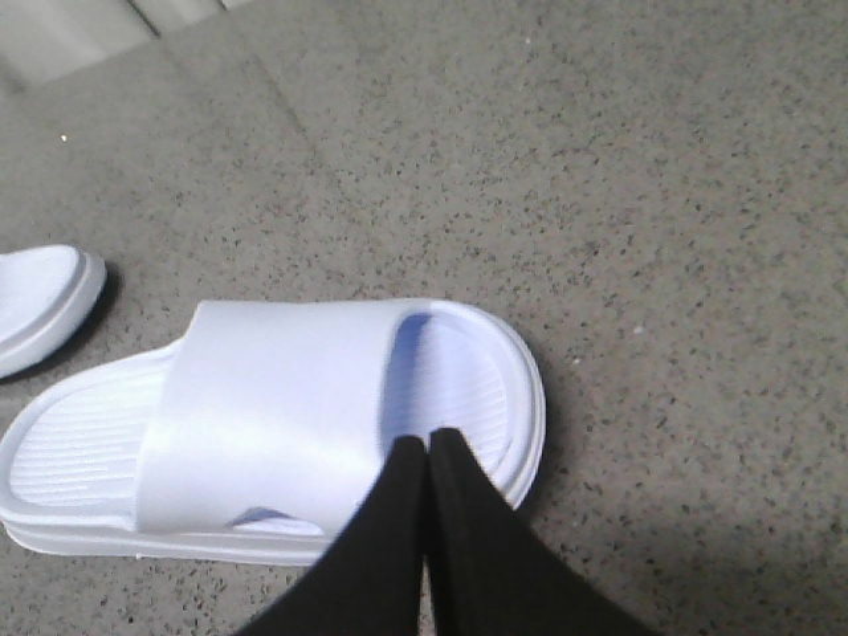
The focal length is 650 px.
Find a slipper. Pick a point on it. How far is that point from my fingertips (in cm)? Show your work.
Where the fingertips would meet: pixel (432, 480), depth ≈ 11.7 cm
Slipper: pixel (233, 443), depth ≈ 20.6 cm
Ahead = object depth - fingertip depth = 20.6 - 11.7 = 8.9 cm
Right of the fingertips ≈ -6.2 cm
Down from the fingertips ≈ 1.2 cm
Total distance = sqrt(ahead^2 + right^2 + down^2) = sqrt(8.9^2 + (-6.2)^2 + 1.2^2) = 10.9 cm
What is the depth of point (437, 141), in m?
0.34
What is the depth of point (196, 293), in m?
0.34
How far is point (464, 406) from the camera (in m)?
0.22
